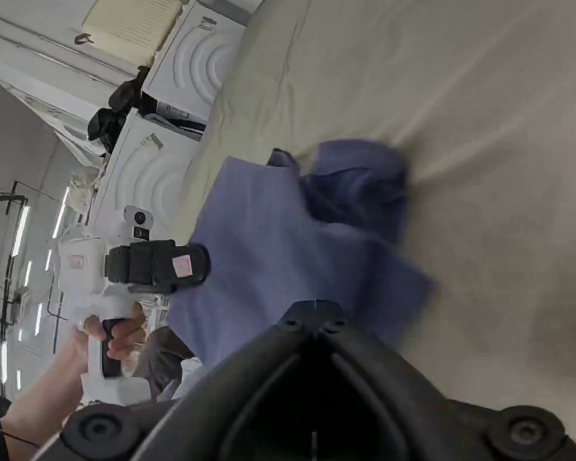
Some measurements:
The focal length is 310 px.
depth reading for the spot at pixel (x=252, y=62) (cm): 72
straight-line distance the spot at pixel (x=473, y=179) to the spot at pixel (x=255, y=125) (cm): 40
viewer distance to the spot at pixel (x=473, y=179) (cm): 12
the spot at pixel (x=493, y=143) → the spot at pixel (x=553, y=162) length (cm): 3
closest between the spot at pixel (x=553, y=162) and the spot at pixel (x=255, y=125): spot at pixel (x=553, y=162)
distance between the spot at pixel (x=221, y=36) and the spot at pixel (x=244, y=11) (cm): 27
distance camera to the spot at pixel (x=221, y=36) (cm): 129
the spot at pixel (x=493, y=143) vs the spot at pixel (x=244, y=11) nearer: spot at pixel (x=493, y=143)
